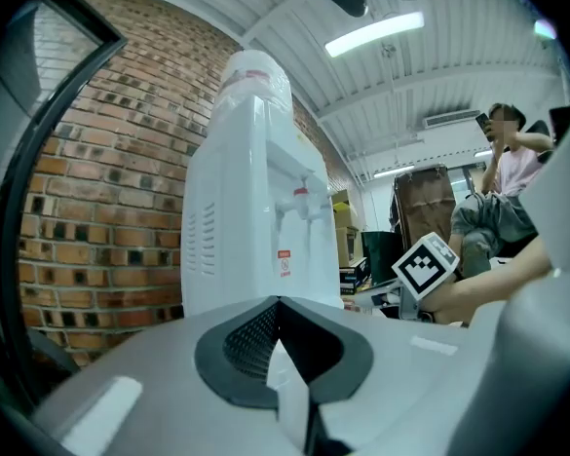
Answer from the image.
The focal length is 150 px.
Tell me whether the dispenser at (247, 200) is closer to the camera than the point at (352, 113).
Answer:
yes
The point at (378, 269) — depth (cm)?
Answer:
Roughly 135.2 cm from the viewpoint.
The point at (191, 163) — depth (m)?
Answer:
Estimated at 0.316 m.
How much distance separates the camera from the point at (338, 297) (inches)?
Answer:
Maybe 13.7 in.
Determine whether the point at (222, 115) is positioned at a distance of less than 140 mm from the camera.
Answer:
no
